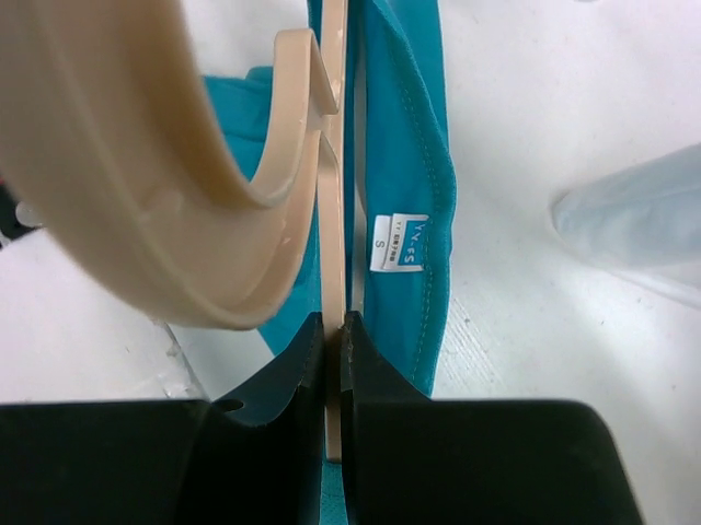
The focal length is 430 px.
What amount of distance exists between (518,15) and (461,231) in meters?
0.248

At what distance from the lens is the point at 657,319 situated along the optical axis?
0.412m

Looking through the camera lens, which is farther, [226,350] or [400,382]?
[226,350]

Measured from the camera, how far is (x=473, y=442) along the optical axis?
1.24 inches

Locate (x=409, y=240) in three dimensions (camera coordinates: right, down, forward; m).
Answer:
(0.026, -0.012, 0.202)

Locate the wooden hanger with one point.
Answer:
[330, 164]

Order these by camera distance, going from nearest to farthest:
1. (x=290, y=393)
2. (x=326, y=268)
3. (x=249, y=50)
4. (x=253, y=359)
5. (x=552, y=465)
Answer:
1. (x=552, y=465)
2. (x=290, y=393)
3. (x=326, y=268)
4. (x=253, y=359)
5. (x=249, y=50)

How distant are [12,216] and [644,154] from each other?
2.040 feet

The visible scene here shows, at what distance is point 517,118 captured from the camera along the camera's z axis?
438mm

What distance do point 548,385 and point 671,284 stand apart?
0.155 metres

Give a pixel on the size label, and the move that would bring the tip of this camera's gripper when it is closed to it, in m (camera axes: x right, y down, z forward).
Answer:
(397, 241), offset (0.026, -0.031, 0.054)

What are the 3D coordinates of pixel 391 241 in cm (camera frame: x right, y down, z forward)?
(1.8, -1.1, 20.3)

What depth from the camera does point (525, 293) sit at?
1.346 ft

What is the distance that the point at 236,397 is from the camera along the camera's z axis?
7.8 cm

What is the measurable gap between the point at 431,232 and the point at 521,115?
0.308 m

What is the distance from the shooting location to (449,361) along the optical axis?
0.398 metres

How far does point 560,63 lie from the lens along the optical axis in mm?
450

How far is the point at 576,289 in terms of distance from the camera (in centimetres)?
41.3

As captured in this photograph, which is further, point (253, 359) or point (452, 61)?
point (452, 61)
